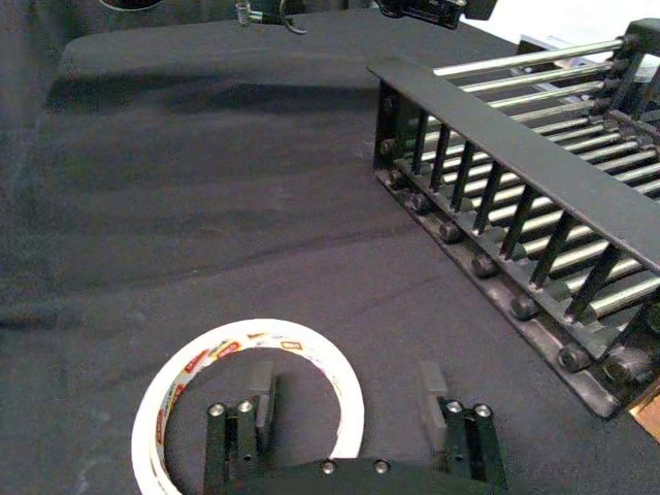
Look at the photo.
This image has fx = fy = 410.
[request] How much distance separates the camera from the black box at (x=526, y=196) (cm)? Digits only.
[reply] 18.3
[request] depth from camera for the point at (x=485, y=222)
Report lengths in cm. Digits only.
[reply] 22.5
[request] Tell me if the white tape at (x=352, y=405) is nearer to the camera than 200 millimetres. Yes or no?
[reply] Yes
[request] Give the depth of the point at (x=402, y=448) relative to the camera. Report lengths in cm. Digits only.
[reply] 16.6
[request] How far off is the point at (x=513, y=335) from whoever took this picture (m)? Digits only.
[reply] 0.205
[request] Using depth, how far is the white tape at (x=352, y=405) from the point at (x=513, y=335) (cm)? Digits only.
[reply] 9.3
